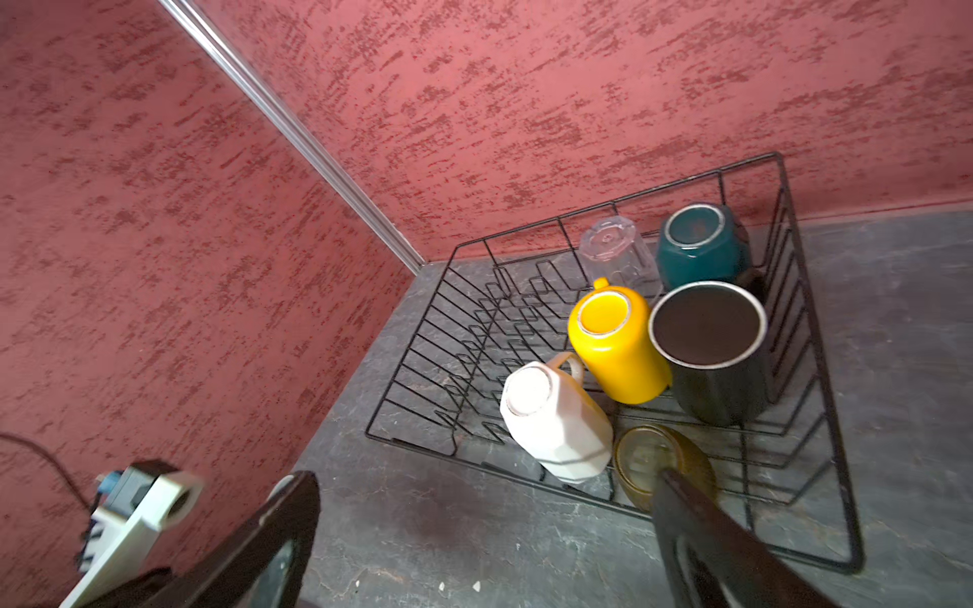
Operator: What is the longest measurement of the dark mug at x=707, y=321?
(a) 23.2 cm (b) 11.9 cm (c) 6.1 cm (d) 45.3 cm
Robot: b
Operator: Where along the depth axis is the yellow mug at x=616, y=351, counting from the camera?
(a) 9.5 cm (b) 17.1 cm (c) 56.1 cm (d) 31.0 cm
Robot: d
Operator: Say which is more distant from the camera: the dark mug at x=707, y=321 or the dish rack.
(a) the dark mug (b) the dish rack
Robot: b
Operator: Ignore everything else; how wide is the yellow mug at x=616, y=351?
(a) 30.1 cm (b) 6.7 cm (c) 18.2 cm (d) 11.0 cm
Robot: b
